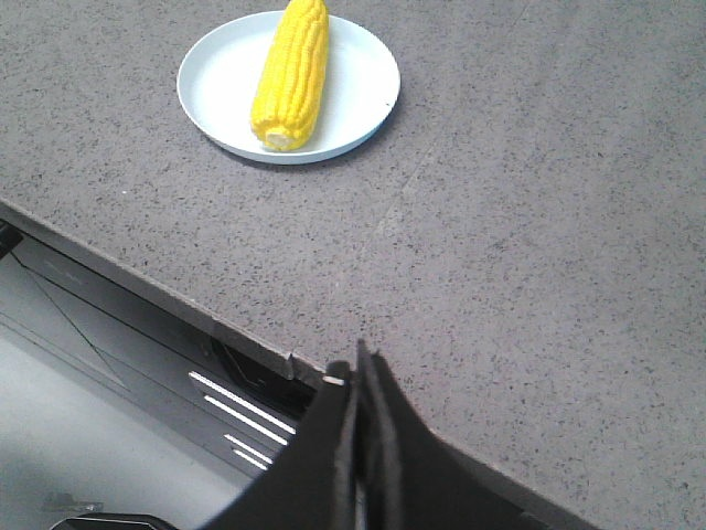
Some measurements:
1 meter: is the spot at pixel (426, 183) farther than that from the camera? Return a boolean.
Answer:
false
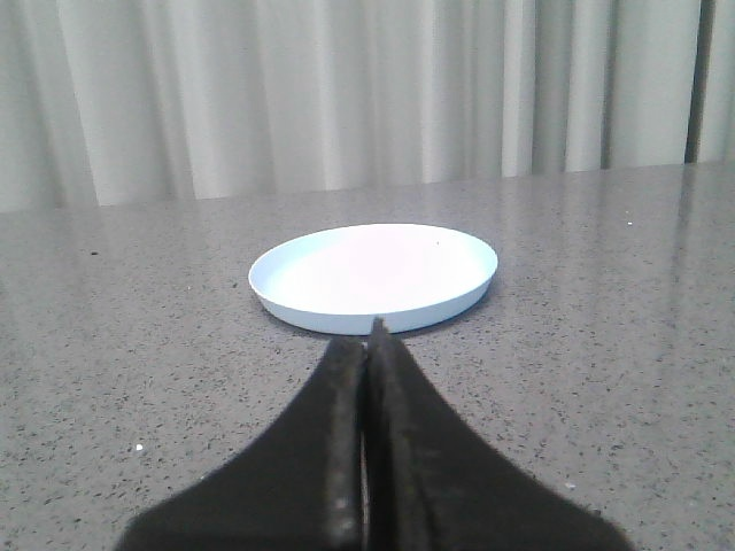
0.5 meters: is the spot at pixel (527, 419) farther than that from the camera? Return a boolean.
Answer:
false
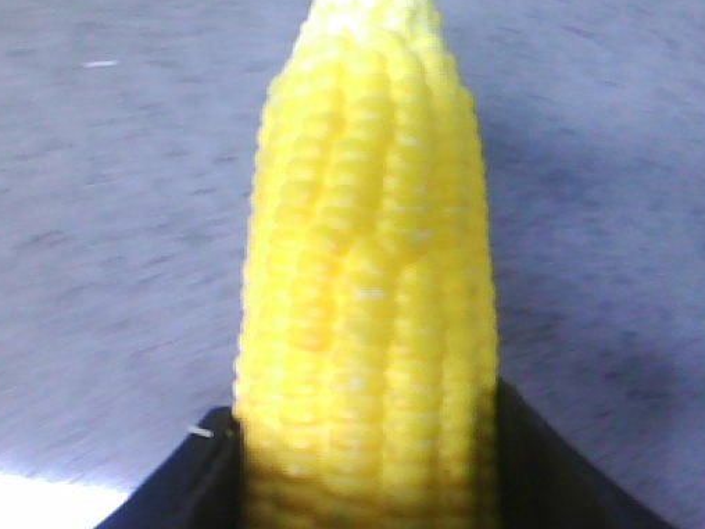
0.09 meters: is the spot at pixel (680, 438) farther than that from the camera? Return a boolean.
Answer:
true
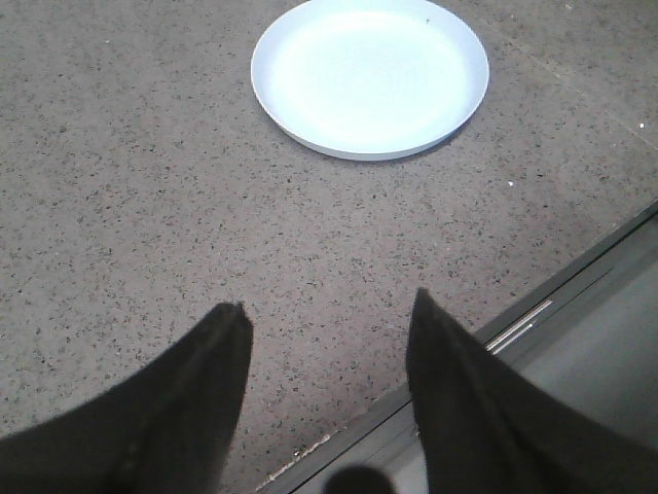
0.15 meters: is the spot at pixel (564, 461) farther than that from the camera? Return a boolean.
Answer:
false
